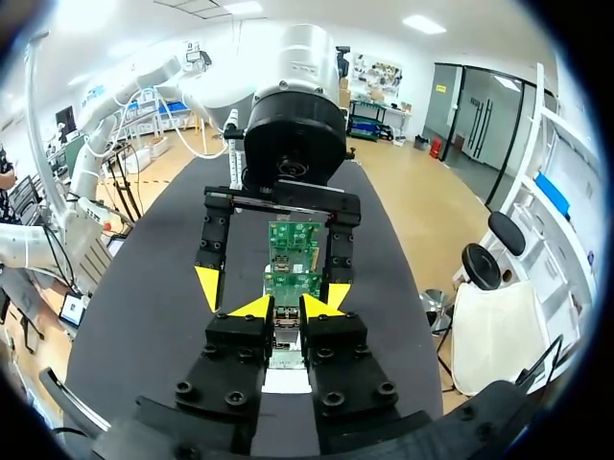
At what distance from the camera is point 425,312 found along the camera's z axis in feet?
0.96

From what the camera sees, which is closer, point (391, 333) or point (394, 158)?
point (391, 333)

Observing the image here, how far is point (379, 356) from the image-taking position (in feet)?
0.80

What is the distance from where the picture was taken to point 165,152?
278.3cm

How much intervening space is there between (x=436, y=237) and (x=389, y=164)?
1506 mm

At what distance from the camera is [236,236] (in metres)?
0.43

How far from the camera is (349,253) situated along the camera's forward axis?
0.17 metres

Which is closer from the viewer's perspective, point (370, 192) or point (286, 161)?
point (286, 161)

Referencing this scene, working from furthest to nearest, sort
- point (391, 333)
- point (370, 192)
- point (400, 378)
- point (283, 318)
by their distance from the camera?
point (370, 192)
point (391, 333)
point (400, 378)
point (283, 318)

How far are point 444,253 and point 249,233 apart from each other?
1752 mm

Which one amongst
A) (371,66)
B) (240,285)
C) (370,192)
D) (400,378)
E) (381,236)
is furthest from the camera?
(371,66)

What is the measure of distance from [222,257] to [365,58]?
13.862 ft

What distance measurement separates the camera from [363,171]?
704 mm

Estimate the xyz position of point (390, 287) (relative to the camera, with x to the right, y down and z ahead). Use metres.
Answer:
(0.182, 0.120, 0.343)

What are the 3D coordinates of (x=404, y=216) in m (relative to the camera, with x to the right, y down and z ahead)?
(1.067, -0.080, 1.782)

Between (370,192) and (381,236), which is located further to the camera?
(370,192)

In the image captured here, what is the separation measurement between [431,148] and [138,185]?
5.13 metres

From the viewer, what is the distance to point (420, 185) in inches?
91.00

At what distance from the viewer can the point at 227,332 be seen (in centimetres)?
7.1

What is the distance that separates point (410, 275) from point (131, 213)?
7.175 feet

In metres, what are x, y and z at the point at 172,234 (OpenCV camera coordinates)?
(-0.289, 0.024, 0.415)

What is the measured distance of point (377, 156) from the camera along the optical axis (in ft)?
9.41

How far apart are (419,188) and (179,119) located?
15.198 ft
